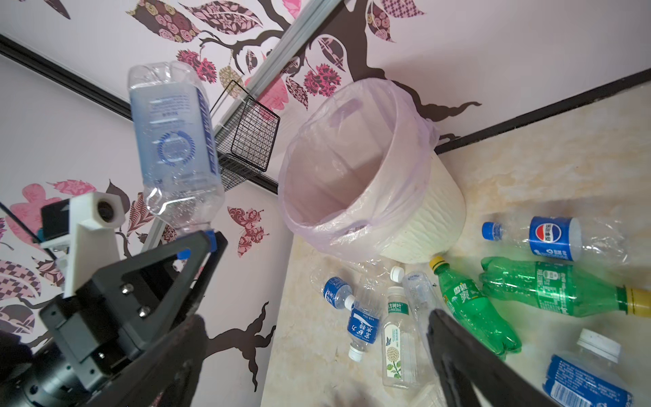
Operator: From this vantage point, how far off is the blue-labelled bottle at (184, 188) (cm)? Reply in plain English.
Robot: The camera sees the blue-labelled bottle at (184, 188) at a depth of 18.4 centimeters.
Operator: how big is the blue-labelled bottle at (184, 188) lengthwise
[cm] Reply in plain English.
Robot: The estimate for the length of the blue-labelled bottle at (184, 188) is 14.2 centimeters.
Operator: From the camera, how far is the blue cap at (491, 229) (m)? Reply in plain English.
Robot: The distance from the camera to the blue cap at (491, 229) is 0.395 meters.
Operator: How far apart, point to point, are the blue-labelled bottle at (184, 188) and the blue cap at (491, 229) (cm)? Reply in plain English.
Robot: The blue-labelled bottle at (184, 188) and the blue cap at (491, 229) sit about 46.6 centimeters from each other.
